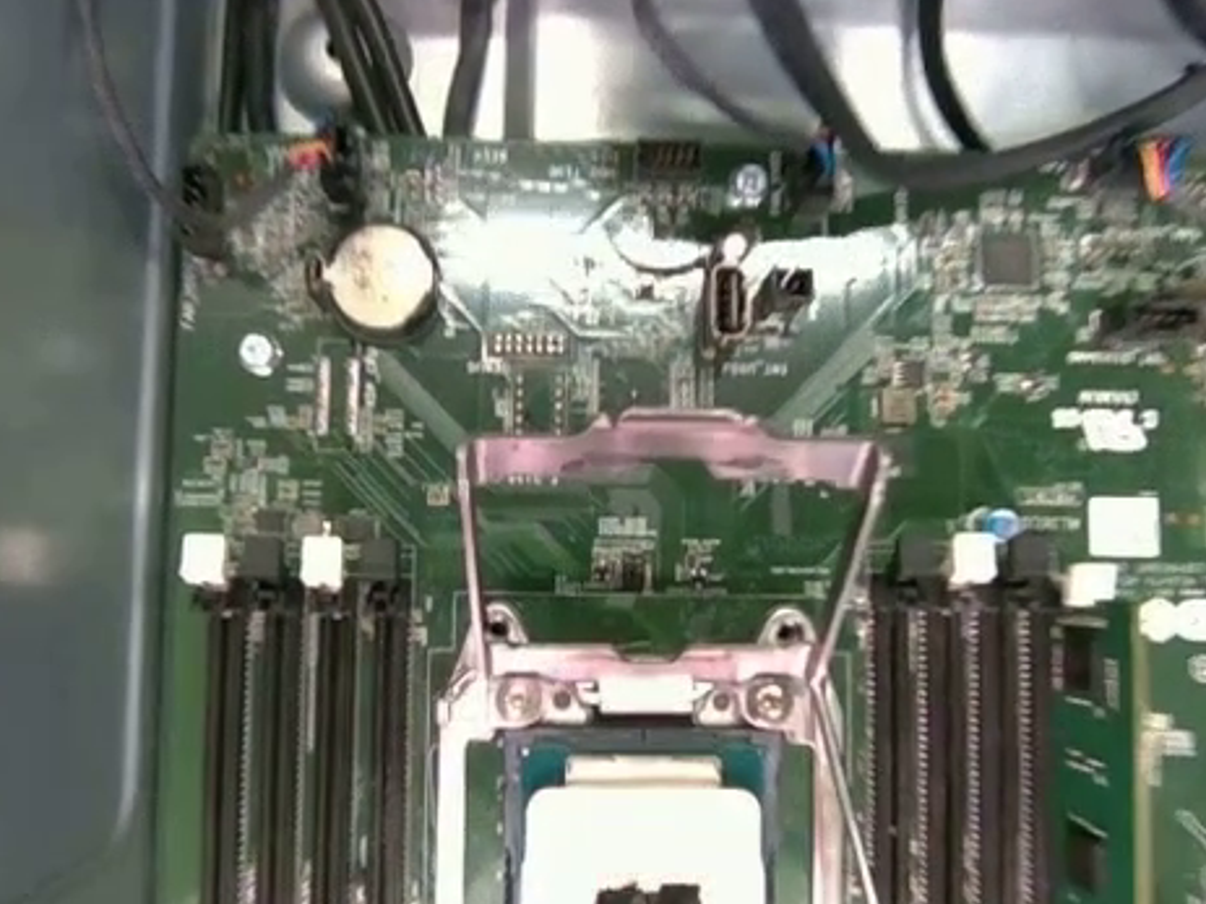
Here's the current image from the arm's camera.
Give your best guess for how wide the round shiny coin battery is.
0.9 in
